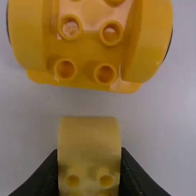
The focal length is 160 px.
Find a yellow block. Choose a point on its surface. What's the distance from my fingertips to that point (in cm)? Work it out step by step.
Where the fingertips would meet: pixel (90, 157), depth ≈ 9.5 cm
Yellow block: pixel (90, 149), depth ≈ 7.7 cm
Ahead = object depth − fingertip depth = 7.7 − 9.5 = -1.8 cm
Right of the fingertips ≈ 0.0 cm
Down from the fingertips ≈ -1.0 cm
Total distance = √(ahead² + right² + down²) = √((-1.8)² + 0.0² + (-1.0)²) = 2.1 cm
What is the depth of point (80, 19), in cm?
6.2
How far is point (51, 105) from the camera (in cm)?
9.4
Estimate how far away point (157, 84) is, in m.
0.093
